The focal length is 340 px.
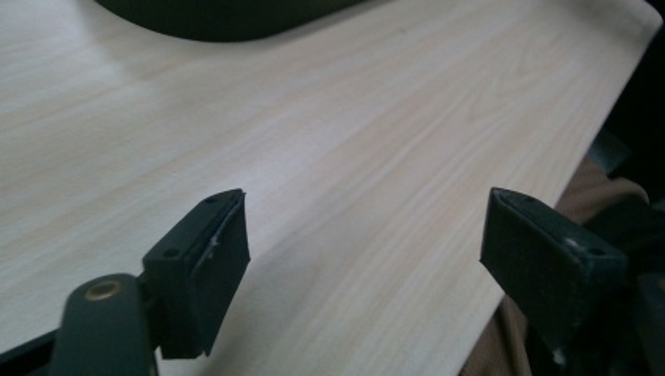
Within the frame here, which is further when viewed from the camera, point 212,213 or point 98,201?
point 98,201

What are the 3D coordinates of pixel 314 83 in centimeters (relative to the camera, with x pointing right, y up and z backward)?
(-1.0, 5.9, -19.1)

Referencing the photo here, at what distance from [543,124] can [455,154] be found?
8.9 centimetres

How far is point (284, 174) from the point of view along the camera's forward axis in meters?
0.158

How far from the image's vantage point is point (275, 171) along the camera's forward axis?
0.157 meters

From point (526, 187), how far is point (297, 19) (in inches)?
6.66

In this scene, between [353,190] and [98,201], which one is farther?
[353,190]

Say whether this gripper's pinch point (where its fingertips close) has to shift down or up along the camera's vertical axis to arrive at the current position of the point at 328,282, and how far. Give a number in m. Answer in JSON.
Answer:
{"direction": "down", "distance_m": 0.031}

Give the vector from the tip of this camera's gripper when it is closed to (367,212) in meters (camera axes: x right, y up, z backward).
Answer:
(0.007, -0.004, -0.048)

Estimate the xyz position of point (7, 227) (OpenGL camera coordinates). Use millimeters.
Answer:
(-112, -14, -116)

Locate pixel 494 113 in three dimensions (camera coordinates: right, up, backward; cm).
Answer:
(10.9, 5.0, -22.7)

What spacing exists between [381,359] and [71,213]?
12.9 centimetres

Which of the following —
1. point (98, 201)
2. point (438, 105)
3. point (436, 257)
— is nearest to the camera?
point (98, 201)

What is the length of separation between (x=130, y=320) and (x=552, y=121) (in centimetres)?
27.6

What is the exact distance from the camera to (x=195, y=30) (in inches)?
6.89

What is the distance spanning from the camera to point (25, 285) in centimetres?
11.0

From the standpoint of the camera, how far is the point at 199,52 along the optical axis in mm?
178

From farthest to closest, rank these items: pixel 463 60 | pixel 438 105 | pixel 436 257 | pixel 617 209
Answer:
pixel 617 209
pixel 463 60
pixel 438 105
pixel 436 257

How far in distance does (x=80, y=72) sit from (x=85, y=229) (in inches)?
3.01

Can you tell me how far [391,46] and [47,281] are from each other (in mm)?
219

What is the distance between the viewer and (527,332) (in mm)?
218

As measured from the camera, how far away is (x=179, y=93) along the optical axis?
162 millimetres

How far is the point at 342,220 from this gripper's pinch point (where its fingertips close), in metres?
0.043

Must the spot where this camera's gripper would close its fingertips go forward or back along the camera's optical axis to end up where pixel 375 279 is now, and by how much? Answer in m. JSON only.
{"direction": "forward", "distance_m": 0.033}

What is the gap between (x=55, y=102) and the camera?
5.59 inches

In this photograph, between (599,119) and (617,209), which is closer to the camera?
(599,119)

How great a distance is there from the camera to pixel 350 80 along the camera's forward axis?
0.660 feet
